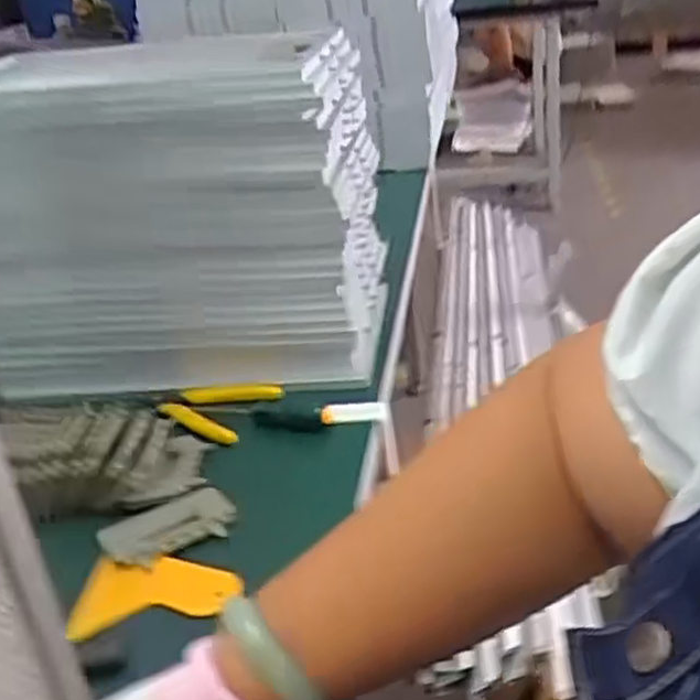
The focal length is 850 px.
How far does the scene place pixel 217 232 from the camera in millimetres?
707

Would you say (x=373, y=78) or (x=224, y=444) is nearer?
(x=224, y=444)

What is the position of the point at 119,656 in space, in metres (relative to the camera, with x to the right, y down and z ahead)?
(-0.132, 0.176, 0.498)

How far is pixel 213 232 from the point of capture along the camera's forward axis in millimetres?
707

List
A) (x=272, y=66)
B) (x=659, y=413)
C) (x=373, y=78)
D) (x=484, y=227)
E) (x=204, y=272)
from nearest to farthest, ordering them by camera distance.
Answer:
(x=659, y=413) → (x=272, y=66) → (x=204, y=272) → (x=373, y=78) → (x=484, y=227)

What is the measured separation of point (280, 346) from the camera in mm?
738

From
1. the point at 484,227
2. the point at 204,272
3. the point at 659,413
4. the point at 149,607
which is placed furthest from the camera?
the point at 484,227

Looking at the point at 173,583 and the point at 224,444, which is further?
the point at 224,444

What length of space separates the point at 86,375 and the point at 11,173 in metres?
0.18

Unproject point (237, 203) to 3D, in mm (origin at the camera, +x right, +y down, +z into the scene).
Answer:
(-89, -117, 691)

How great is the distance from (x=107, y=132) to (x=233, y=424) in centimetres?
25.1

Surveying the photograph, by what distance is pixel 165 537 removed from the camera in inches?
23.16

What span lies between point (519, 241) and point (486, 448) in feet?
3.58

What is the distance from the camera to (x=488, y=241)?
54.65 inches

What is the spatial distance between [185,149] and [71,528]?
0.30 m

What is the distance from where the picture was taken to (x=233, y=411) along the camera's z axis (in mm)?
722

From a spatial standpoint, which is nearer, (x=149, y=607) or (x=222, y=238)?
(x=149, y=607)

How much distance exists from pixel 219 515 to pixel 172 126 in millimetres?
301

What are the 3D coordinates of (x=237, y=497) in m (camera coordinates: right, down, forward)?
(-0.081, 0.107, 0.620)

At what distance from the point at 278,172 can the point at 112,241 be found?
0.522 ft

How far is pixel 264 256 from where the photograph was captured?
0.71m

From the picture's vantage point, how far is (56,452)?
0.63 m

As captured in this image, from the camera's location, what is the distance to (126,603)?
1.794 ft
